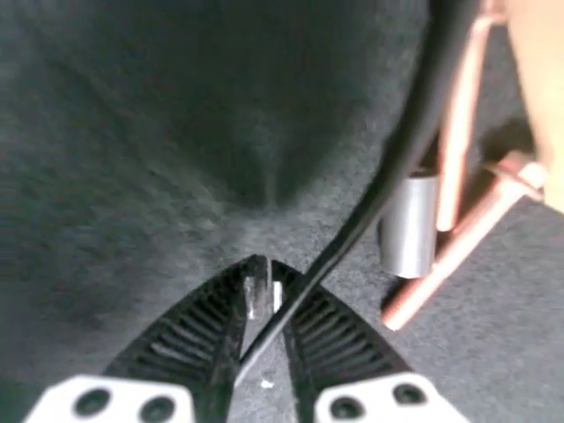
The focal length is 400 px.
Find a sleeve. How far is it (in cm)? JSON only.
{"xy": [407, 225], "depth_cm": 12.6}
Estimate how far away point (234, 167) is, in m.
0.129
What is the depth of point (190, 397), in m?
0.074
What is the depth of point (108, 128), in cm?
12.2
